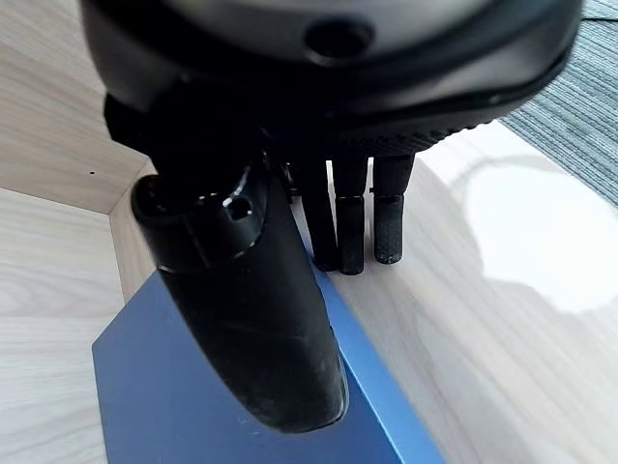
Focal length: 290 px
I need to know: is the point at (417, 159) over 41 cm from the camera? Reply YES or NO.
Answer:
NO.
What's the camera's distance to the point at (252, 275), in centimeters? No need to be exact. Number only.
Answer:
6
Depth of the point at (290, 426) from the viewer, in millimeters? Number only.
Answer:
89
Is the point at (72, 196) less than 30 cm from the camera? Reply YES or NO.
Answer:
NO.
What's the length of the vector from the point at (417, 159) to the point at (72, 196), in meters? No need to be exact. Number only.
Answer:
0.40
